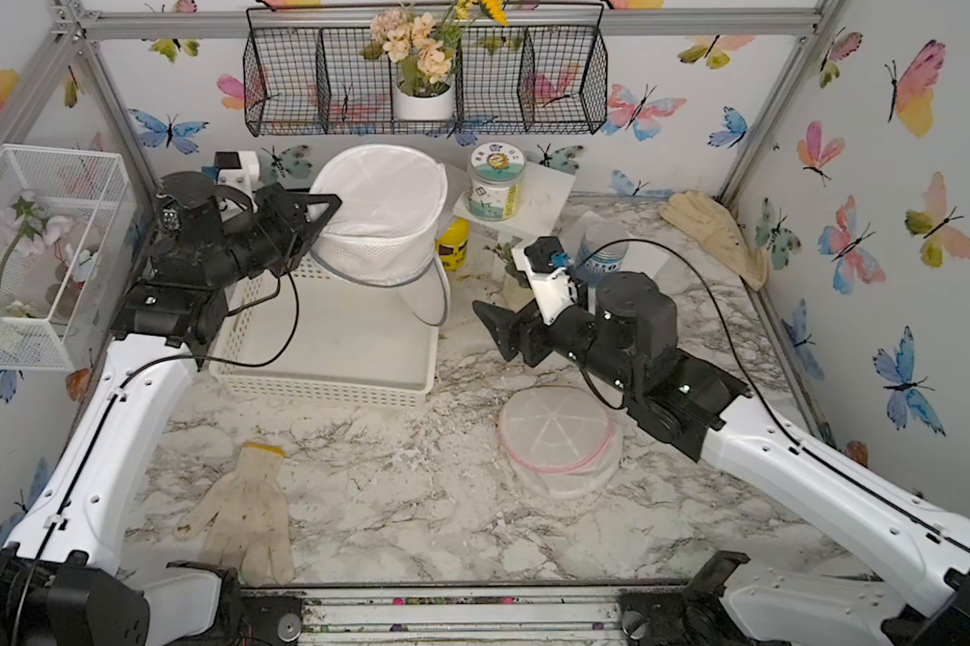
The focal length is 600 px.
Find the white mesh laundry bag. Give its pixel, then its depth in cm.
(566, 443), 84.7 cm
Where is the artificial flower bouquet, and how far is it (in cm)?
(421, 48), 82.5 cm
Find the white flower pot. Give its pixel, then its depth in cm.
(438, 106), 92.9 cm
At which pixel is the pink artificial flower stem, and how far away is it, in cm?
(25, 224), 75.8 cm
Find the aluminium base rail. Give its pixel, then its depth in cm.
(345, 628), 76.1 cm
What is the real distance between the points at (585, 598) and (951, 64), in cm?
82.6
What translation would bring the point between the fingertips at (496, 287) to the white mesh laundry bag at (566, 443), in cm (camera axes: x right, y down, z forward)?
11.4, 22.5, 10.6
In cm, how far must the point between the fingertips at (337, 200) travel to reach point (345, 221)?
3.0
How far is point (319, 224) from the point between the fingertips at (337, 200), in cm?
5.7
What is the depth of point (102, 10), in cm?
95.9
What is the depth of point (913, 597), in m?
0.428
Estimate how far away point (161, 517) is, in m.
0.843
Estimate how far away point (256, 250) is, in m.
0.617
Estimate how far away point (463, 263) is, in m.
1.089
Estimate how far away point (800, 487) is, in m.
0.476
